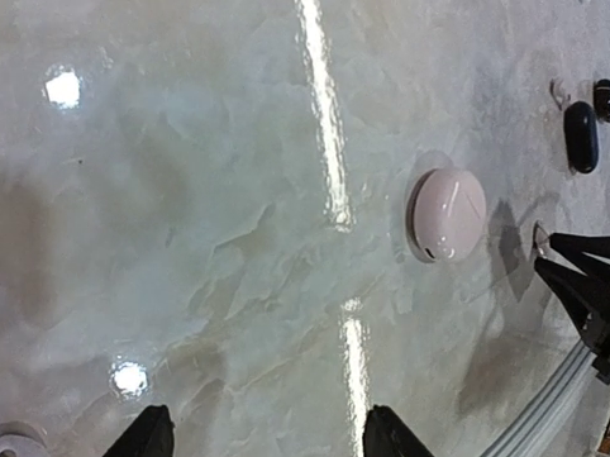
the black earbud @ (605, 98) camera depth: 14.7 inches.
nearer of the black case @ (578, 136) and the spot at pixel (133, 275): The spot at pixel (133, 275).
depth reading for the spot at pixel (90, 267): 5.0 inches.
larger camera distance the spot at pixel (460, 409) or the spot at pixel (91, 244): The spot at pixel (460, 409).
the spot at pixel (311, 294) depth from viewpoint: 7.1 inches.
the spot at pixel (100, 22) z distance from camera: 4.5 inches.
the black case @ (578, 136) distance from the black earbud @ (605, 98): 4.4 inches.
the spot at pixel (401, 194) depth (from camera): 8.1 inches.
